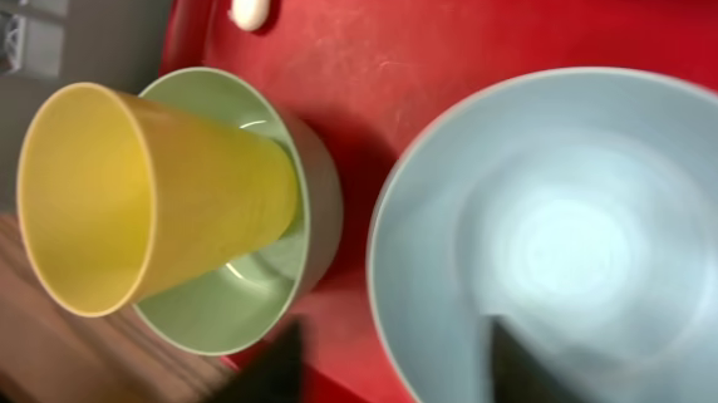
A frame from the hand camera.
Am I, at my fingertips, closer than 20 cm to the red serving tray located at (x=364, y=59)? Yes
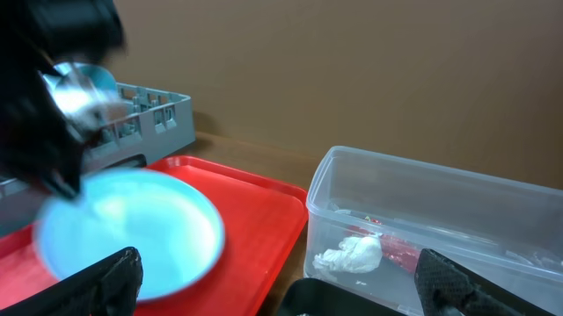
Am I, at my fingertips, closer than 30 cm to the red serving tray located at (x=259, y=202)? No
